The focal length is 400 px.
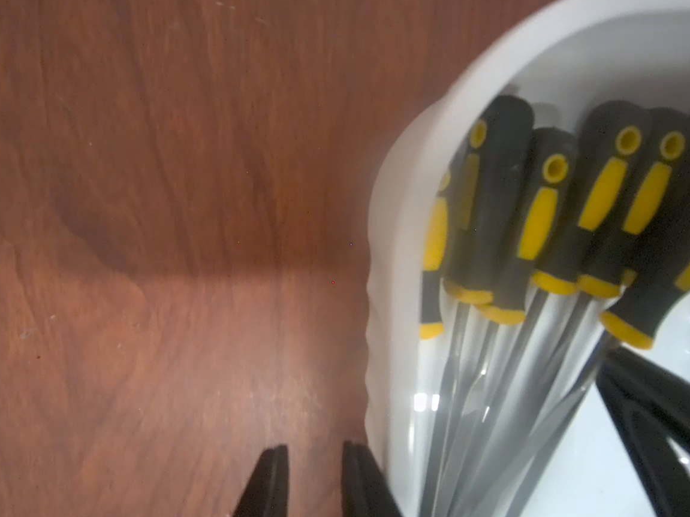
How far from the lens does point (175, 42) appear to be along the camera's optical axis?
0.12m

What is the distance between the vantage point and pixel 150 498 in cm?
15.6

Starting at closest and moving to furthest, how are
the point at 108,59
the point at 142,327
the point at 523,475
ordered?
the point at 108,59 → the point at 142,327 → the point at 523,475

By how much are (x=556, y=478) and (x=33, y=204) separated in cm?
22.6

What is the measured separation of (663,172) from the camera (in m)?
0.13

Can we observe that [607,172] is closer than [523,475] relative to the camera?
Yes

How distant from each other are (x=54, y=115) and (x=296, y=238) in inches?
3.28

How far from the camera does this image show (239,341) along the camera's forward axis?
0.477 feet

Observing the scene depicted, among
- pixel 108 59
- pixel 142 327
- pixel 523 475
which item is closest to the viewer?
pixel 108 59

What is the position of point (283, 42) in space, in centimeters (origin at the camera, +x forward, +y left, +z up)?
(12.2, 2.0, 6.5)

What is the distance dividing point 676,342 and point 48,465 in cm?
24.6

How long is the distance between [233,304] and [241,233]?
2.4 cm

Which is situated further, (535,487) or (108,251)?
(535,487)

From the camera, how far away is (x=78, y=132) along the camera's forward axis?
118 mm

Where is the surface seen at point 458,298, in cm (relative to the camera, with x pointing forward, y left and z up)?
(14.5, -3.9, -1.3)

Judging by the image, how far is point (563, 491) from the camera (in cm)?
19.1

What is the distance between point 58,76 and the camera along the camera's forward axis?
113mm

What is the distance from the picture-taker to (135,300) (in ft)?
0.44

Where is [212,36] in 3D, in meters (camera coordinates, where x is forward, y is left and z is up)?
(0.118, 0.041, 0.065)

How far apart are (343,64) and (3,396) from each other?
156mm

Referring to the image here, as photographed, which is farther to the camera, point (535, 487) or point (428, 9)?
point (535, 487)

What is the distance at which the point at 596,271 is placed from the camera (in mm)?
140

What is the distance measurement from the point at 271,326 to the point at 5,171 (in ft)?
0.32
